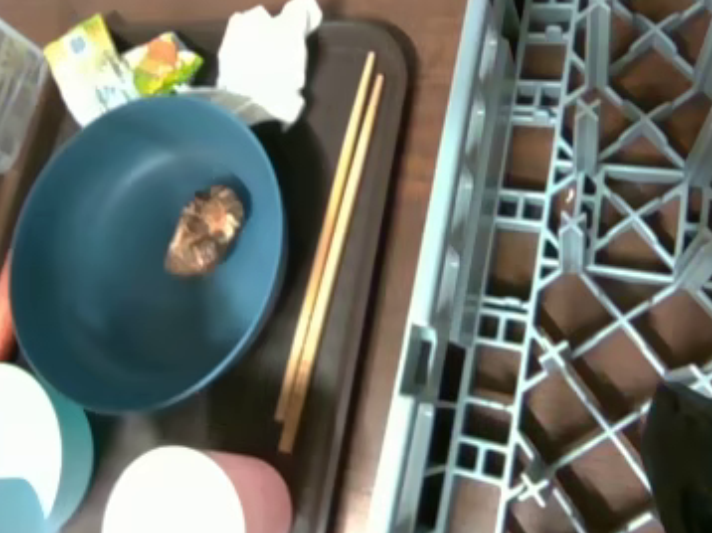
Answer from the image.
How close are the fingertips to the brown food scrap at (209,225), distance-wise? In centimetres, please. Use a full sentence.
The gap between the jaw tips and the brown food scrap at (209,225) is about 32.8 cm.

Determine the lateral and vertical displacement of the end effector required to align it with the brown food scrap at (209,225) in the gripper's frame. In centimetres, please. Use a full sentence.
Aligning the claw with the brown food scrap at (209,225) in the end effector's frame takes 7.0 cm left and 11.3 cm down.

